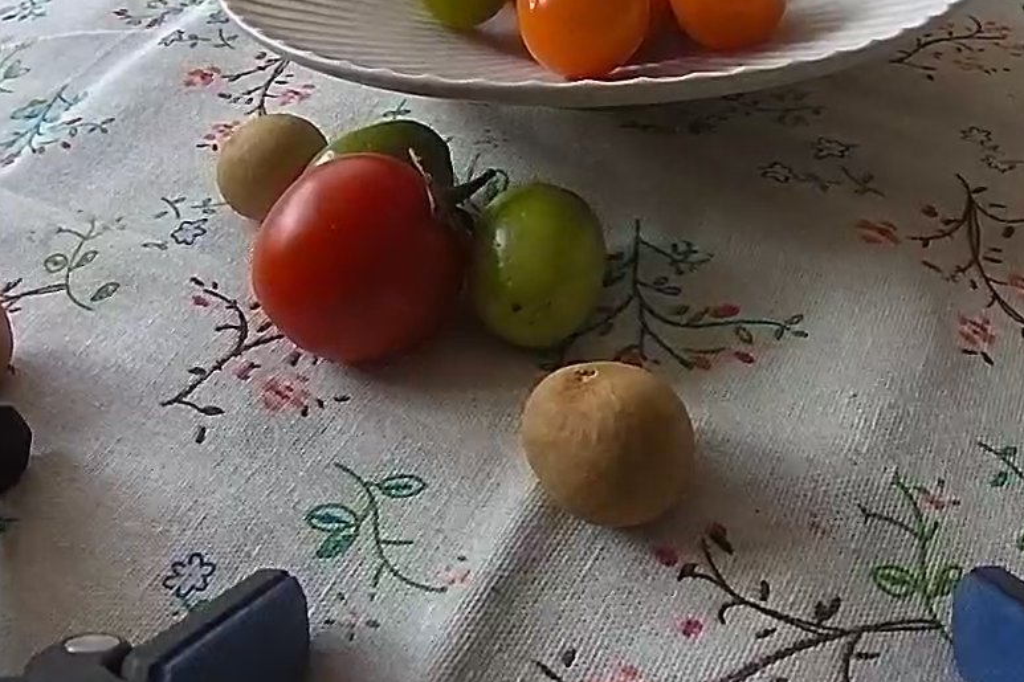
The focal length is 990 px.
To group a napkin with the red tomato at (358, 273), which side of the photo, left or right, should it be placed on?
left
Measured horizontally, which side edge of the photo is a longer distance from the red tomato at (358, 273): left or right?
right
